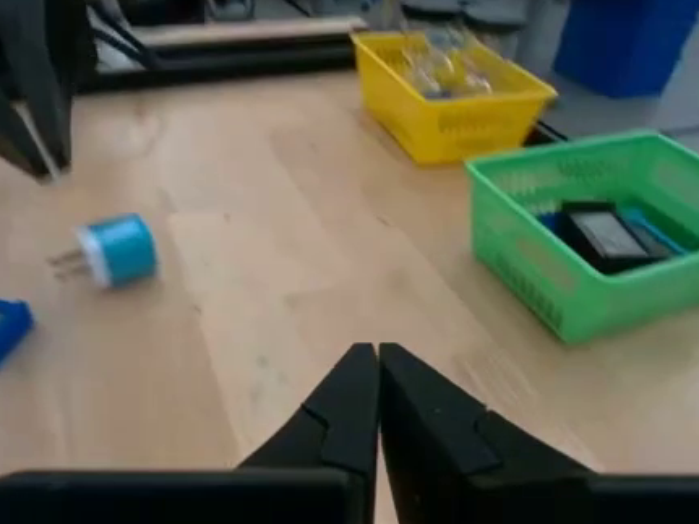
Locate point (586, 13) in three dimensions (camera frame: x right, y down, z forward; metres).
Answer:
(1.190, -1.249, 2.739)

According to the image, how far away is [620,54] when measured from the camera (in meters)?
2.631

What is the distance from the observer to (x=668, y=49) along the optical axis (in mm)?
2666

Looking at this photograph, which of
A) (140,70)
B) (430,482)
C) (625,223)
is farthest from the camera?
(140,70)

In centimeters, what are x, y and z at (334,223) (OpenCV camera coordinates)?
(-1.0, -2.5, 34.7)

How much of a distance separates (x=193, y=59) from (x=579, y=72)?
2.847m

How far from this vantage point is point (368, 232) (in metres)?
0.342

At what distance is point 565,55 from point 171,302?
313.7 centimetres

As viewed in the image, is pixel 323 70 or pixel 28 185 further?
pixel 323 70

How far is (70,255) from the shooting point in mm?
272

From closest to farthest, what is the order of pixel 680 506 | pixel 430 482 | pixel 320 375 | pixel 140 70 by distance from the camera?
pixel 680 506 < pixel 430 482 < pixel 320 375 < pixel 140 70

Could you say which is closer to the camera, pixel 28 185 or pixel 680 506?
pixel 680 506

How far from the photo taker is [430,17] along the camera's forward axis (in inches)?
15.88

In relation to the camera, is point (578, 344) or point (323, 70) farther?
point (323, 70)

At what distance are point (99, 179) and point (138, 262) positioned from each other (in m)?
0.122

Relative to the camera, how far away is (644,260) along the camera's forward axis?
0.291 meters

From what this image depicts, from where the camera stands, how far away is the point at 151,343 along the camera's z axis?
0.254 meters

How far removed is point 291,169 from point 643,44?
9.114ft

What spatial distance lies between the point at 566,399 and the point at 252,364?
149 millimetres

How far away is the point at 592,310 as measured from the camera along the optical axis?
0.832 ft

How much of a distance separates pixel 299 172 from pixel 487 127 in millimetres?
144

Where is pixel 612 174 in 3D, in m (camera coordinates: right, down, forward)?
(0.172, -0.057, 0.356)

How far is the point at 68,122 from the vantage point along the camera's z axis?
0.164 metres
